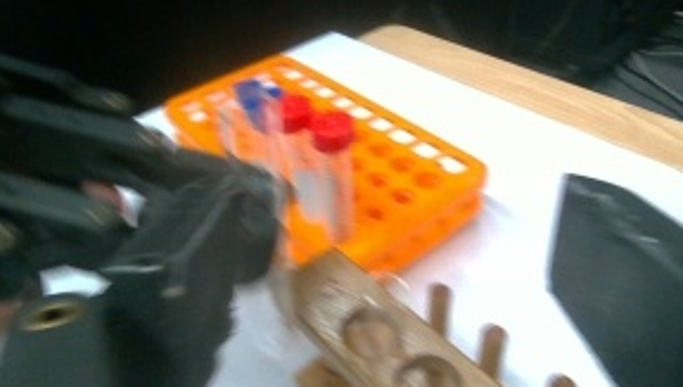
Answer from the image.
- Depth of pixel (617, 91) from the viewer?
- 62.1 inches
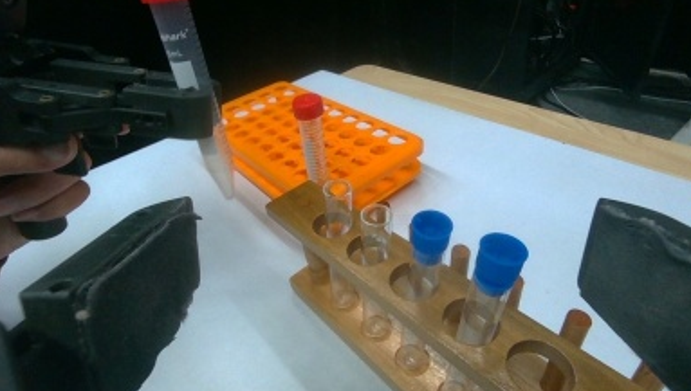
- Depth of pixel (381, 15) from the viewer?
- 60.0 inches
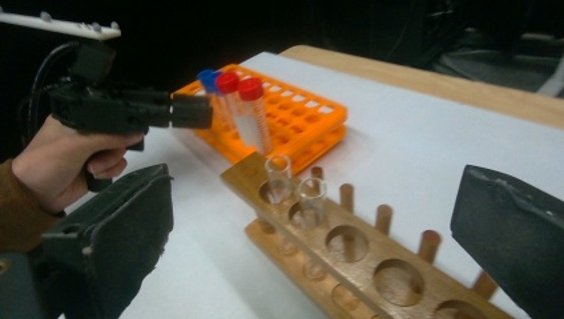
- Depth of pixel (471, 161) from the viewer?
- 11.4 inches
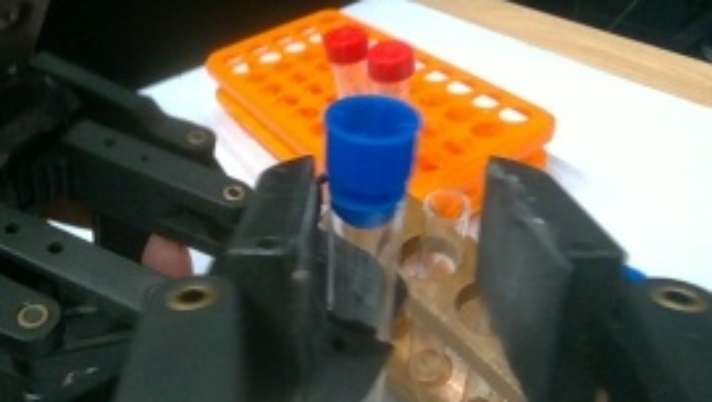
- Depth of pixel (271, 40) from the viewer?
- 17.7 inches
